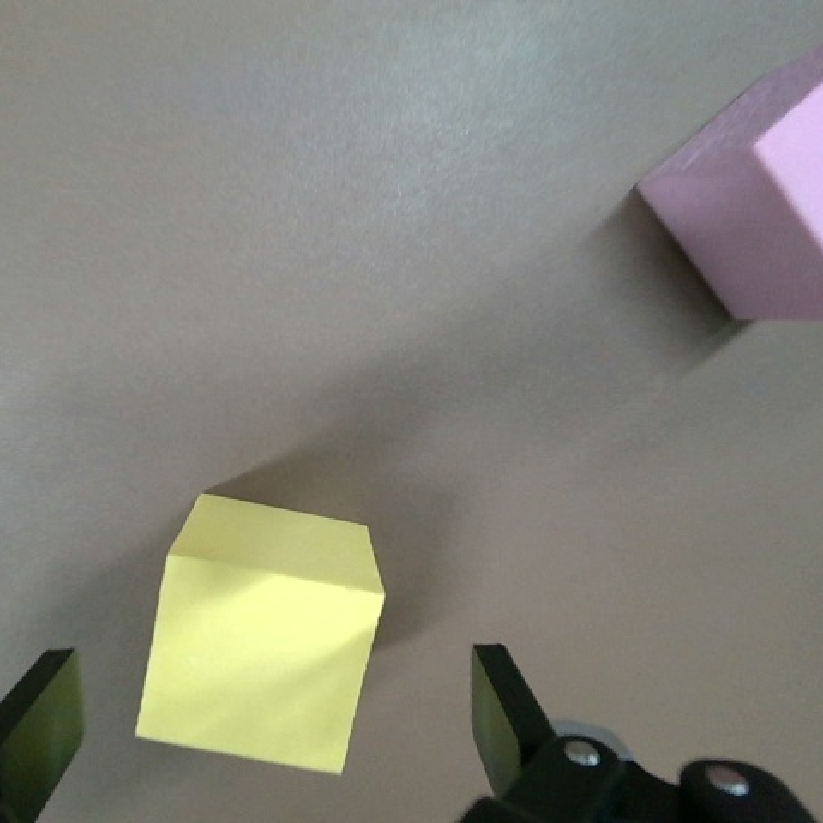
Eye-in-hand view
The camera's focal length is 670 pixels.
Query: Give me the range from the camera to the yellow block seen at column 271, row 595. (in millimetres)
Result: 174 millimetres.
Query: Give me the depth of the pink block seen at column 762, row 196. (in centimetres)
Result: 18 centimetres.
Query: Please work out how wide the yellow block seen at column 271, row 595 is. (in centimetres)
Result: 6 centimetres.
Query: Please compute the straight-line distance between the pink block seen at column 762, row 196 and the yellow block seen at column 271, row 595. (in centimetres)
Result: 17 centimetres.
